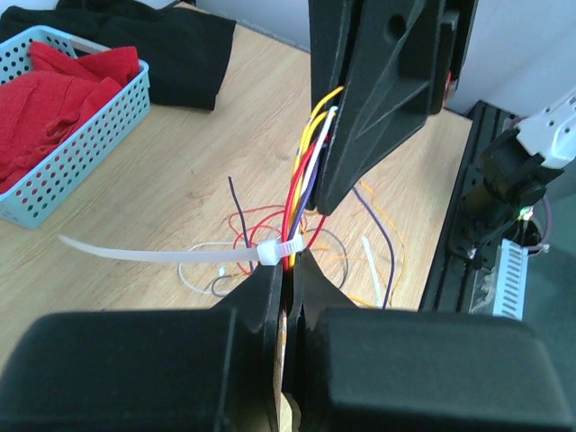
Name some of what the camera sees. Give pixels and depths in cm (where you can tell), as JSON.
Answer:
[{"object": "short whitish strip", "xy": [371, 263], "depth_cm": 48.8}, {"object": "whitish zip tie", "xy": [274, 252]}]

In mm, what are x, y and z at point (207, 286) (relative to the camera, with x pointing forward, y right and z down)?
(438, -101, 87)

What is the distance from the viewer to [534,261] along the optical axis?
519mm

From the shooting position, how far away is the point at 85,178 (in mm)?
504

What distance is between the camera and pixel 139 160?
536 millimetres

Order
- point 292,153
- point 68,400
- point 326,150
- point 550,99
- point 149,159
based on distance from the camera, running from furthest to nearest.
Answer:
1. point 550,99
2. point 292,153
3. point 149,159
4. point 326,150
5. point 68,400

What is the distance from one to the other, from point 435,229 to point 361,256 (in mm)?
135

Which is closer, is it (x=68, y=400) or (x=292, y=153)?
(x=68, y=400)

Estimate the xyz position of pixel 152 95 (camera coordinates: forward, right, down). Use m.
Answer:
(0.589, -0.229, -0.203)

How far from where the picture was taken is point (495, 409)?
0.095ft

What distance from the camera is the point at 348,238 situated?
505mm

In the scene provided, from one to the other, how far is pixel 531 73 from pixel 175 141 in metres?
0.673

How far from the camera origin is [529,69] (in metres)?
0.664

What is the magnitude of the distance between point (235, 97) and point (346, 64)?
0.534 meters

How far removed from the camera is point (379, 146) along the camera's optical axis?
17.4 cm

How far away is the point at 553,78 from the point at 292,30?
0.545 m

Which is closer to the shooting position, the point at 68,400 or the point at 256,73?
the point at 68,400

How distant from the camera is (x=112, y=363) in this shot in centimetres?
3.2
